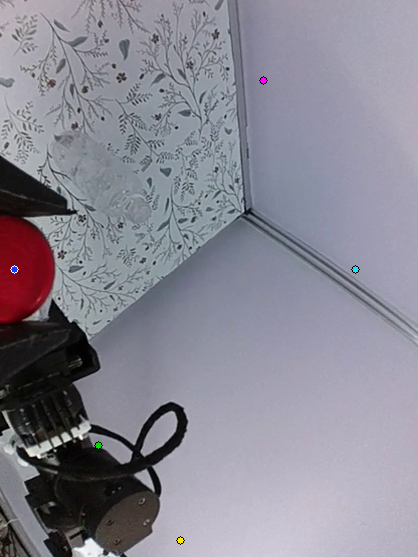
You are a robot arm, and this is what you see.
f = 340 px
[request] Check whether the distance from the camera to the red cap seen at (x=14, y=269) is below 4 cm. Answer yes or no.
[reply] no
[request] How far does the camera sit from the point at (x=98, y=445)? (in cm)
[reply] 69.0 cm
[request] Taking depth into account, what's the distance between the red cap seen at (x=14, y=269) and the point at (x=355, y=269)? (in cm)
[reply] 80.8 cm
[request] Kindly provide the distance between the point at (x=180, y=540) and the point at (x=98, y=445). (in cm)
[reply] 27.7 cm
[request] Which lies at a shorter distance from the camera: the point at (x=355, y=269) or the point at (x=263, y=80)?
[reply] the point at (x=263, y=80)
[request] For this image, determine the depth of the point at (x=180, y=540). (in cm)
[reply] 56.8 cm
